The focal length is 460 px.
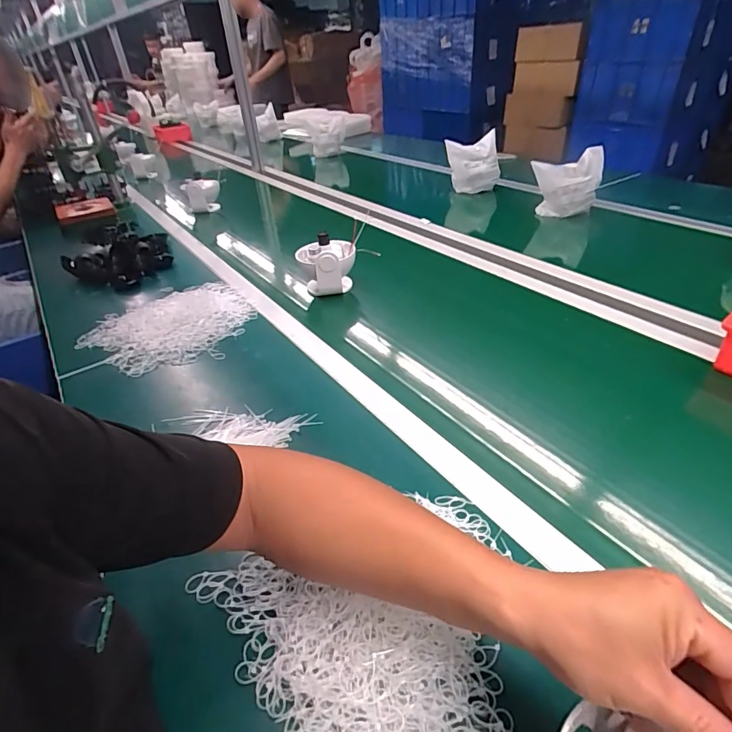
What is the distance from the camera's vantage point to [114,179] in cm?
133.7

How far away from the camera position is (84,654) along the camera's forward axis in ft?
0.815

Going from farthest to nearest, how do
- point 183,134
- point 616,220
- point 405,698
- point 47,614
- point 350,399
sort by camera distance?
point 183,134, point 616,220, point 350,399, point 405,698, point 47,614

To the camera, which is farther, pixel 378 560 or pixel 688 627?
pixel 378 560

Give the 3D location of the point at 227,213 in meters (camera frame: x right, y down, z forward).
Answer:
(-0.430, -0.472, 1.417)

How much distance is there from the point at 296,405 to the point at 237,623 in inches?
11.42

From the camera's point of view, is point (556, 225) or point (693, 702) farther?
point (556, 225)

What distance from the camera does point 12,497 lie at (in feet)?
0.729

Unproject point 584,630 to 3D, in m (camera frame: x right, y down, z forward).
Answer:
(0.116, 0.141, 0.242)

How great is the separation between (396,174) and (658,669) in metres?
2.029

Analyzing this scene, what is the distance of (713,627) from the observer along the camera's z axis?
0.752ft

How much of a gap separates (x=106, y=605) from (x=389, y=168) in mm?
2000

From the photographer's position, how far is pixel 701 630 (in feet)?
0.753

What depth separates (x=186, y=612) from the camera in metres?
0.412

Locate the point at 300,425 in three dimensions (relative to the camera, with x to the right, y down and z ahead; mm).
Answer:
(-86, 79, 601)

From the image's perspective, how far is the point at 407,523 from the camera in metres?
0.312

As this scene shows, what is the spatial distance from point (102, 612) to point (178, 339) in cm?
57.4

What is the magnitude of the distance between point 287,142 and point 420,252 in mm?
1669

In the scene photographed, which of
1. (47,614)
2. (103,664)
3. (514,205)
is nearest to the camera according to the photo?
(47,614)

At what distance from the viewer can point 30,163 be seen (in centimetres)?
150.3

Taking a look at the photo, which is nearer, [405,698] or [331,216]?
[405,698]

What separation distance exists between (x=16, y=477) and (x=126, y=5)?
8.208 ft

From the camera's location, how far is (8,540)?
216 mm
